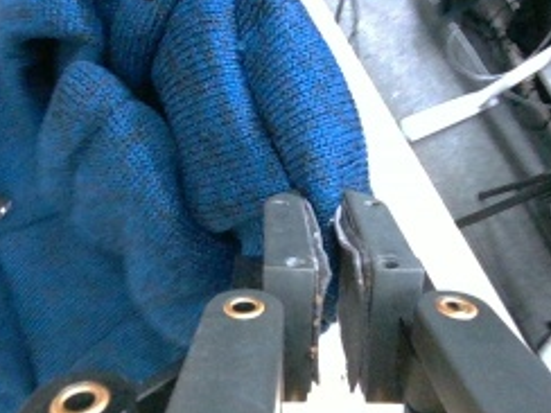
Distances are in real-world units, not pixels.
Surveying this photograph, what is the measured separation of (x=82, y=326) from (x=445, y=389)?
0.578ft

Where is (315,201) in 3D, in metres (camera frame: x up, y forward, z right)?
(0.001, 0.116, 0.009)

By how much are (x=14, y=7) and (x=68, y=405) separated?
11.9 centimetres

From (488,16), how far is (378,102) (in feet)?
6.197

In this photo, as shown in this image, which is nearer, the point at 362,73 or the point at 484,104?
the point at 362,73

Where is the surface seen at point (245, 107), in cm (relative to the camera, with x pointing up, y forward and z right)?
(2.5, 12.1, -0.7)

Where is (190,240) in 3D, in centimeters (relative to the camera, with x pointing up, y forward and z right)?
(-0.9, 12.8, -2.2)

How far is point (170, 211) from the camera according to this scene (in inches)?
4.80

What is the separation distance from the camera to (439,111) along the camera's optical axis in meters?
1.567

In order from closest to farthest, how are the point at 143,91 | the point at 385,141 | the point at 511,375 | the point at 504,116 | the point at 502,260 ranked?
the point at 511,375 < the point at 143,91 < the point at 385,141 < the point at 502,260 < the point at 504,116

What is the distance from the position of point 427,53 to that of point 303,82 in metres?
1.746

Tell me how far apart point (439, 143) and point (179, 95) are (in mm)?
1545

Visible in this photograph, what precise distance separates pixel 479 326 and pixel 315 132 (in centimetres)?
6.4

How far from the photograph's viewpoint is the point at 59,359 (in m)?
0.205

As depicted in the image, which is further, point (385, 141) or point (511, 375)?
point (385, 141)

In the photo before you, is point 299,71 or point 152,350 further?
point 152,350

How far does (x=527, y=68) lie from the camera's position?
147.3 centimetres

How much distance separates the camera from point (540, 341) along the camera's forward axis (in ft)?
4.838

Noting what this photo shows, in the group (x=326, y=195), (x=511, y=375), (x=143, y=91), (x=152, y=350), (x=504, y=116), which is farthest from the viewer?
(x=504, y=116)

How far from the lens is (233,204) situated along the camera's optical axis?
122 mm

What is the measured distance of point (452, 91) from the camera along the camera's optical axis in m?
1.696

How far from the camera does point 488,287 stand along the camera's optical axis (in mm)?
404

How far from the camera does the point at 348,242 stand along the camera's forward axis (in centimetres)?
9.2
